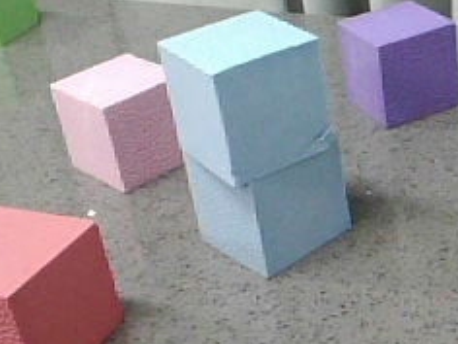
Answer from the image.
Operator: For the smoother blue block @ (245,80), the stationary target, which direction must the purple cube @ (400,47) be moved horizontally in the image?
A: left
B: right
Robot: A
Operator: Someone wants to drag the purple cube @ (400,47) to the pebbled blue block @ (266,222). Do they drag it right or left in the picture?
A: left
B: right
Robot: A
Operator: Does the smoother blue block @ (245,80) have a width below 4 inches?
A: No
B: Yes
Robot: B
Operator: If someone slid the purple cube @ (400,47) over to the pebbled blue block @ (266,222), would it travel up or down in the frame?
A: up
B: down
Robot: B
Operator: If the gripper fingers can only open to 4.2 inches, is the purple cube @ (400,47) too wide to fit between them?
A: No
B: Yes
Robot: A
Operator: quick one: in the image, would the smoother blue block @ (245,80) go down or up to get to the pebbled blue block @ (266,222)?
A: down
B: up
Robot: A
